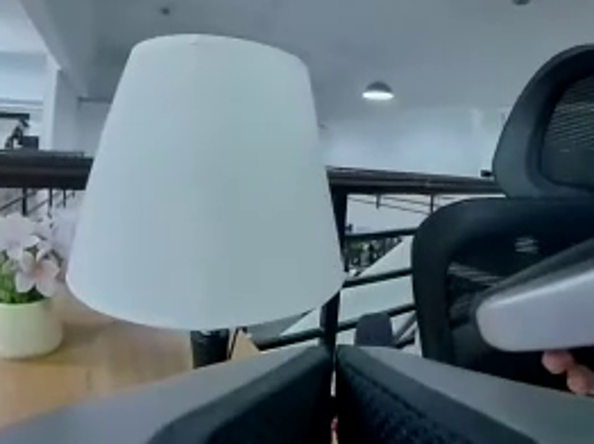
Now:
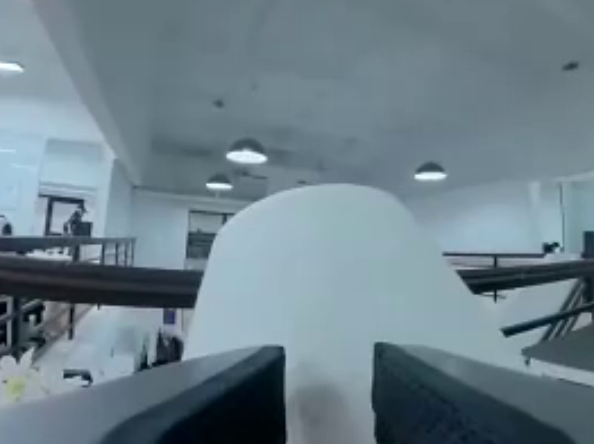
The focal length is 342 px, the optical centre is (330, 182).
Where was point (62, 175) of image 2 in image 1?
[6, 90]
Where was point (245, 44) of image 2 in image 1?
out of view
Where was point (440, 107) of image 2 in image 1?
[392, 28]
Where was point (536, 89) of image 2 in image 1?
[488, 20]
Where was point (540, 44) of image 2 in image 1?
out of view
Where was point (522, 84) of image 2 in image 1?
[475, 14]
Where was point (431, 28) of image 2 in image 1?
out of view
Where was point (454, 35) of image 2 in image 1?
out of view
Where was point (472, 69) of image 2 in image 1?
out of view
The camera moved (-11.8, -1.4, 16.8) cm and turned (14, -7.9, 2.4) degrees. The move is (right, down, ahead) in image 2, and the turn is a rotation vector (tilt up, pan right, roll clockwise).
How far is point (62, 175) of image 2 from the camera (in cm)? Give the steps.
In image 1: (6, 90)
Lens distortion: too large to triangulate
Depth ≈ 477.3 cm
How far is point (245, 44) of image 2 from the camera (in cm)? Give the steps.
In image 1: out of view, so can't triangulate
Depth ≈ 403.0 cm
